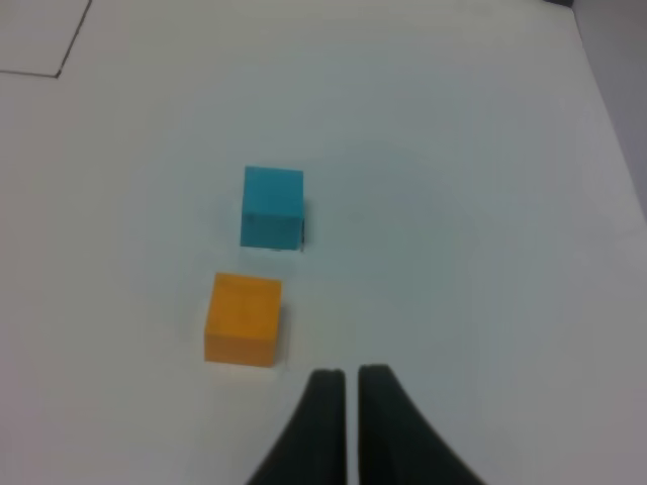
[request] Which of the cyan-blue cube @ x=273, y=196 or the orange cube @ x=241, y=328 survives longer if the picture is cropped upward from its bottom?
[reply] the cyan-blue cube
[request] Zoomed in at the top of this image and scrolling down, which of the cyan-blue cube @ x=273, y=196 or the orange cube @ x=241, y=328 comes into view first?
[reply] the cyan-blue cube
